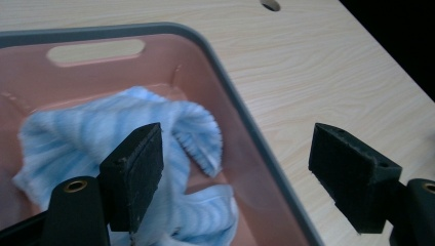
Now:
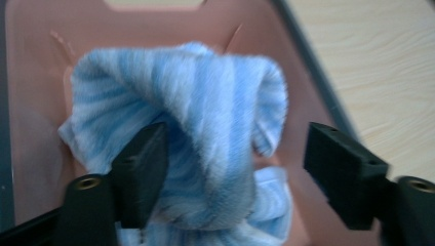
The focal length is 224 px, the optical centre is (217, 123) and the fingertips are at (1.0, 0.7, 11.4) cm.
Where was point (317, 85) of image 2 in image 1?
[240, 113]
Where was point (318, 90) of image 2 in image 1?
[241, 117]
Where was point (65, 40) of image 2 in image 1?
[17, 97]
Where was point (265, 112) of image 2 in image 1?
[202, 139]
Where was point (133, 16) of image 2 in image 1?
[80, 70]
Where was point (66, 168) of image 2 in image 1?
[22, 212]
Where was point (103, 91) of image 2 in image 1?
[50, 142]
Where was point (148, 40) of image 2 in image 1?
[98, 86]
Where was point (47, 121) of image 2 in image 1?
[3, 172]
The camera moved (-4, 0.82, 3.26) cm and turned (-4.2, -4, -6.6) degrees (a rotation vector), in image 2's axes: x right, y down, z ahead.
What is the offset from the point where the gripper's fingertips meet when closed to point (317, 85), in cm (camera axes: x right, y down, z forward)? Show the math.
Same point in image 1: (240, 113)
Lens distortion: small
Without the rotation = (240, 113) rotated by (4.2, 4, 6.6) degrees = (258, 100)
Shift in x = 258 - 317 = -59 px
Pixels from centre = 258 - 217 = 41 px
Depth = (focal length × move right - pixels from centre × move ahead) / shift = (224 × (-4) - 41 × 3.26) / (-59) = (-896 - 133.66) / (-59) = -1029.66 / (-59) = 17.5 cm
Right of the camera = (x - centre x) × depth / focal length = (317 - 217) × 17.5 / 224 = 7.8 cm
Down from the camera = (y - centre y) × depth / focal length = (85 - 123) × 17.5 / 224 = -3.0 cm
From the fingertips = (right, down, depth) - fingertips = (7.8, -3.0, 17.5) - (1.0, 0.7, 11.4) = (6.8, -3.7, 6.1) cm
Between the fingers? no
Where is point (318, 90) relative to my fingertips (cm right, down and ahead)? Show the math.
Same point in image 1: (241, 117)
Lens distortion: small
Without the rotation = (241, 117) rotated by (4.2, 4, 6.6) degrees = (259, 104)
Shift in x = 259 - 318 = -59 px
Pixels from centre = 259 - 217 = 42 px
Depth = (focal length × move right - pixels from centre × move ahead) / shift = (224 × (-4) - 42 × 3.26) / (-59) = (-896 - 136.92) / (-59) = -1032.92 / (-59) = 17.5 cm
Right of the camera = (x - centre x) × depth / focal length = (318 - 217) × 17.5 / 224 = 7.9 cm
Down from the camera = (y - centre y) × depth / focal length = (90 - 123) × 17.5 / 224 = -2.6 cm
From the fingertips = (right, down, depth) - fingertips = (7.9, -2.6, 17.5) - (1.0, 0.7, 11.4) = (6.9, -3.3, 6.1) cm
Between the fingers? no
